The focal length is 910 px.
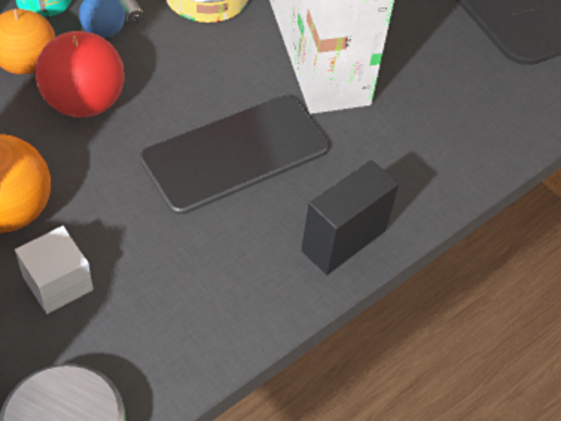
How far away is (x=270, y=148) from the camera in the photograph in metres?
0.82

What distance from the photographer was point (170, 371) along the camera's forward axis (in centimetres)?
70.0

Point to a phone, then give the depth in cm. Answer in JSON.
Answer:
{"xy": [232, 153], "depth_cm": 81.7}

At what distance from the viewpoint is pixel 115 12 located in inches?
34.34

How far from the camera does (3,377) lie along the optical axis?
68.9 centimetres

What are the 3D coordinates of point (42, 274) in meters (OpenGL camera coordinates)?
(-0.179, -0.048, -0.695)

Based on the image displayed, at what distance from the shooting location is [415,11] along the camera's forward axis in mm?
955

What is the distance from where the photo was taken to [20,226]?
74.0 cm

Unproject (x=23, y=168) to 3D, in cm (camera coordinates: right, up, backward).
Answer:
(-20.0, 3.2, -71.9)

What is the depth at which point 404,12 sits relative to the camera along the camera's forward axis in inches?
37.51

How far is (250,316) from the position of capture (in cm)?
73.2
